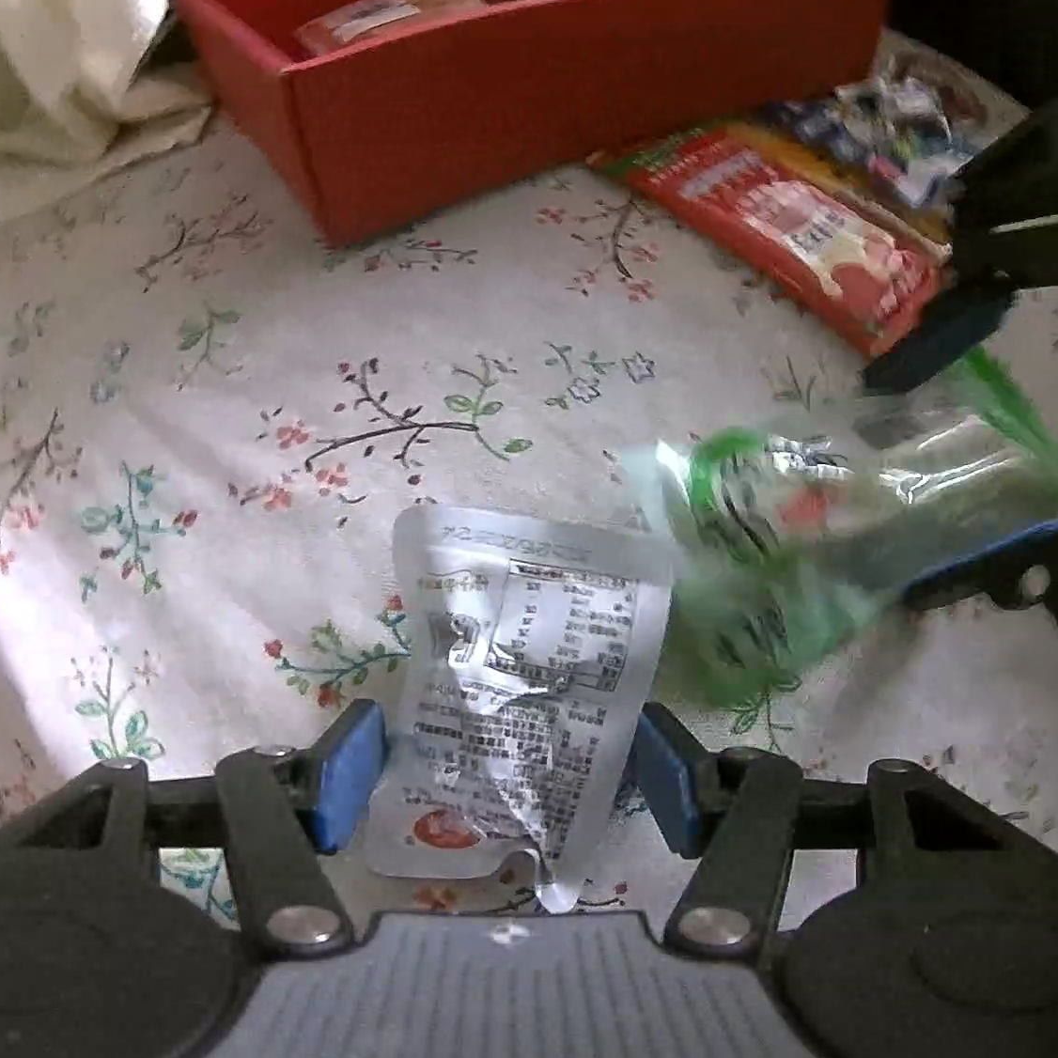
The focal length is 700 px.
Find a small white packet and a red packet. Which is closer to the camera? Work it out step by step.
Small white packet: at (540, 621), depth: about 15.3 cm
Red packet: at (864, 277), depth: about 20.0 cm
Compare the depths: 15.3 < 20.0
Closer: small white packet
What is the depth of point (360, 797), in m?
0.12
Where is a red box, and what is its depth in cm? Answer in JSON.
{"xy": [379, 133], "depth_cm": 18.1}
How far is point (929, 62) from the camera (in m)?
0.29
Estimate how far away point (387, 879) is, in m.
0.15
